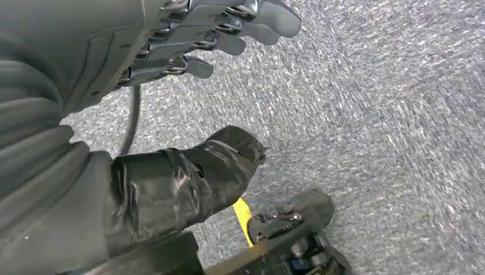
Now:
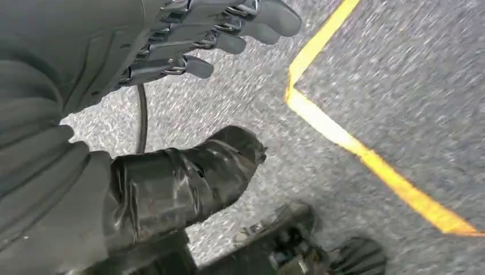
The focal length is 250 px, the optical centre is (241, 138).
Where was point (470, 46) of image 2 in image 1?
out of view
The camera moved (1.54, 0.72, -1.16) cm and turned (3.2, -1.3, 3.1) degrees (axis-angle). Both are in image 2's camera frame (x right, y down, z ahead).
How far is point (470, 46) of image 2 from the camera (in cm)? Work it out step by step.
In image 1: out of view, so can't triangulate
Depth ≈ 31.9 cm
